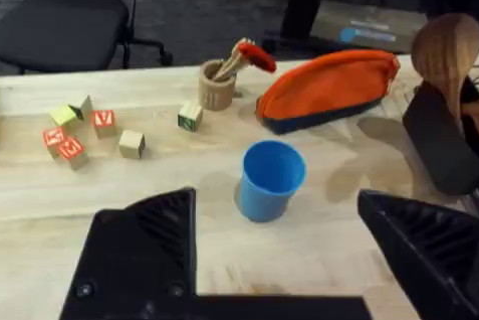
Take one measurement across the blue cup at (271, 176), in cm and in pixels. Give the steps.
Physical size ≈ 11.1 cm
Opposite edges: (263, 221), (279, 141)
Size in pixels = sqrt((279 - 263)^2 + (221 - 141)^2) = 82 px
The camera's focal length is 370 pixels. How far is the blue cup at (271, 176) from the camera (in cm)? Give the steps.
Distance from the camera = focal length * physical size / size in pixels = 370 * 11.1 / 82 = 50.1 cm
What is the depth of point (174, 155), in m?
0.561
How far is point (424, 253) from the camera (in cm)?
13.3
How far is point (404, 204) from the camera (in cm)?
16.0
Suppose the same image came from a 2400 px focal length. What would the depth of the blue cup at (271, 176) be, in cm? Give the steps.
Distance from the camera = focal length * physical size / size in pixels = 2400 * 11.1 / 82 = 324.9 cm
